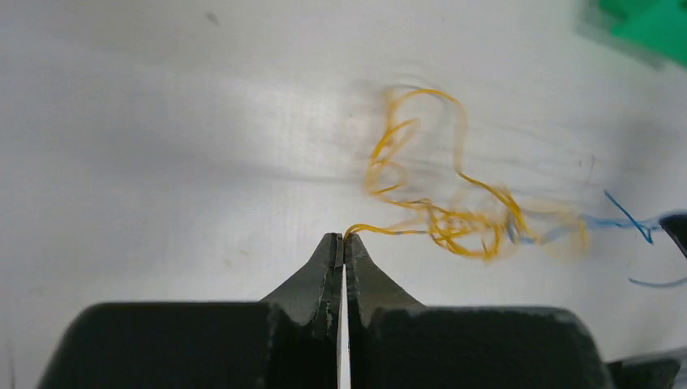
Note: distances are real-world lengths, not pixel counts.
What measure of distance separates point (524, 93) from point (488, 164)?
57mm

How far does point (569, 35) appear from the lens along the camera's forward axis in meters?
0.251

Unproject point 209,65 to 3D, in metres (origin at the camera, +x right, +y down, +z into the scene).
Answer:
(-0.067, -0.065, 0.177)

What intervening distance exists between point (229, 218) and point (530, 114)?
225 millimetres

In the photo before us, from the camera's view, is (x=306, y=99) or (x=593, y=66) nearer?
(x=306, y=99)

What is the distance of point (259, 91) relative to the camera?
0.619 ft

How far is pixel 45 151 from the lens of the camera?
164mm

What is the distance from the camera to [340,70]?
20.1 cm

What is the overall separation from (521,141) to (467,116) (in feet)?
0.186

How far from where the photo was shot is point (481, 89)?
238mm

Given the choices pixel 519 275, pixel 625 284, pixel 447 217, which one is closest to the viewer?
pixel 447 217

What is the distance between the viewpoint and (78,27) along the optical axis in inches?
6.09

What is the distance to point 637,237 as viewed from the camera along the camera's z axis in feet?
1.186

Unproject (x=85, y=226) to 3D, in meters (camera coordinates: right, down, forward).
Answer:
(-0.131, 0.016, 0.178)

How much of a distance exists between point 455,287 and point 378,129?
5.94 inches

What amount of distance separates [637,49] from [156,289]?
0.395 metres

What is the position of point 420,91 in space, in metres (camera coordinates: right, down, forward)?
(0.049, -0.065, 0.222)

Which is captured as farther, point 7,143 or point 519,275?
point 519,275

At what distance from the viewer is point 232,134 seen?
190 mm

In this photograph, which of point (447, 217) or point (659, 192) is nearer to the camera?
point (447, 217)

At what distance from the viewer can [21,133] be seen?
15.8 cm

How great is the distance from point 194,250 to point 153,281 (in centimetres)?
2.8

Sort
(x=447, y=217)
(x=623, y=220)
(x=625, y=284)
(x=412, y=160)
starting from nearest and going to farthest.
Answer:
(x=412, y=160), (x=447, y=217), (x=623, y=220), (x=625, y=284)
